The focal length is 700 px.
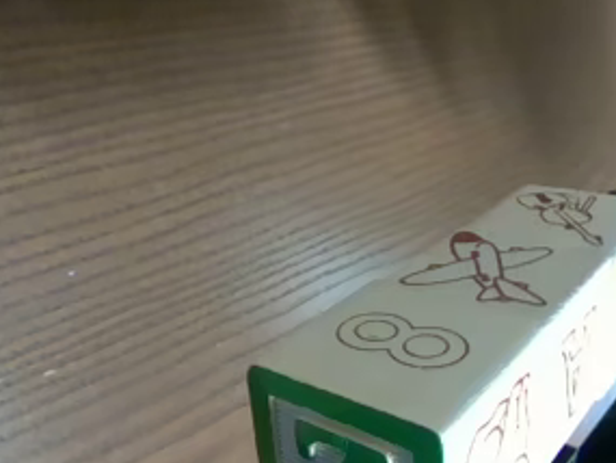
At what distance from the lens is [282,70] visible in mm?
208

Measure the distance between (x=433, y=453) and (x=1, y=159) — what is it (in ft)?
0.355

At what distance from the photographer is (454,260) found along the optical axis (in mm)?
123

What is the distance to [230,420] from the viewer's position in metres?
0.227

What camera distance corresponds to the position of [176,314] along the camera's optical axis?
0.196 m

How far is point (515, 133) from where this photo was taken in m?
0.355

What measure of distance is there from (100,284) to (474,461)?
0.364 ft

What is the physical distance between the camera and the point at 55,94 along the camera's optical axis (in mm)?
152

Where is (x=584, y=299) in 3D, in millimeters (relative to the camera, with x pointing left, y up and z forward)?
(-45, -11, 116)

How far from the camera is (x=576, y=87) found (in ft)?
1.349

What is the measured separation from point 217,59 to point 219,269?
5.9 cm

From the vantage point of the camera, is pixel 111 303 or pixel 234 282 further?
pixel 234 282

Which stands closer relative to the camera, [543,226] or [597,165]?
[543,226]

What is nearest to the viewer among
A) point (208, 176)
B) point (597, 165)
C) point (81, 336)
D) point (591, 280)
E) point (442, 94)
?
point (591, 280)

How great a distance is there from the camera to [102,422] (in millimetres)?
184

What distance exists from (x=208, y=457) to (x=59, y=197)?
0.346 feet

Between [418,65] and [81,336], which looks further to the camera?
[418,65]

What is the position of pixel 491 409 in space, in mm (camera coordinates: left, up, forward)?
(-25, -24, 94)

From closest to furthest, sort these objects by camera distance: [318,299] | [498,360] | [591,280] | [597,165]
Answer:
[498,360]
[591,280]
[318,299]
[597,165]

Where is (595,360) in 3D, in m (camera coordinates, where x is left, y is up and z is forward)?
(-0.050, -0.022, 0.121)

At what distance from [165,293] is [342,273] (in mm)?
86

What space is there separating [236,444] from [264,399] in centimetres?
14.6

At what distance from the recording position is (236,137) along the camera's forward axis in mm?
200
